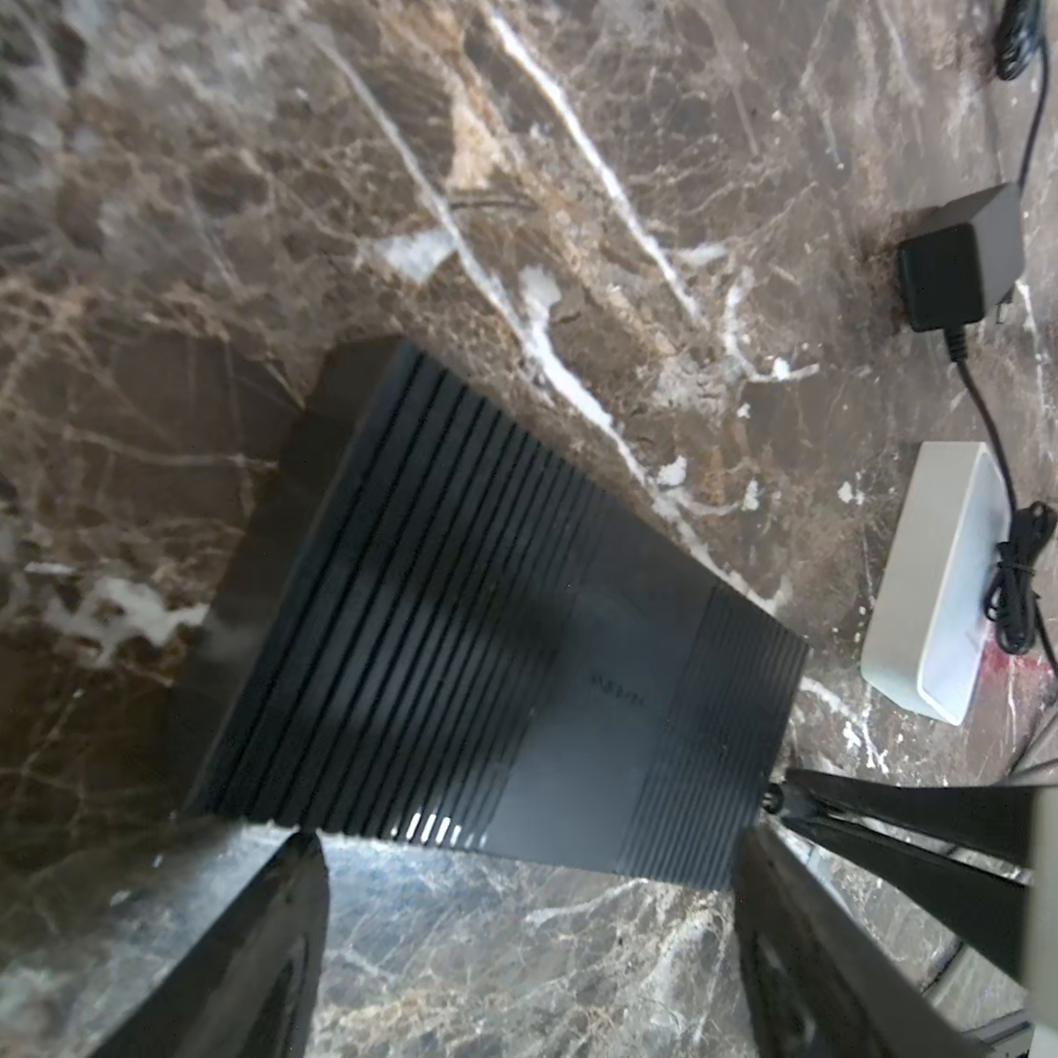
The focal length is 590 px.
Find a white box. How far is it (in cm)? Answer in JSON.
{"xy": [925, 641], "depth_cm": 23.6}
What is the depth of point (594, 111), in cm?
13.3
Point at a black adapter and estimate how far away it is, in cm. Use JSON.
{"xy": [960, 255], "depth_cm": 21.5}
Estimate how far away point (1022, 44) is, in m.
0.26
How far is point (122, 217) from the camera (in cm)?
8.4
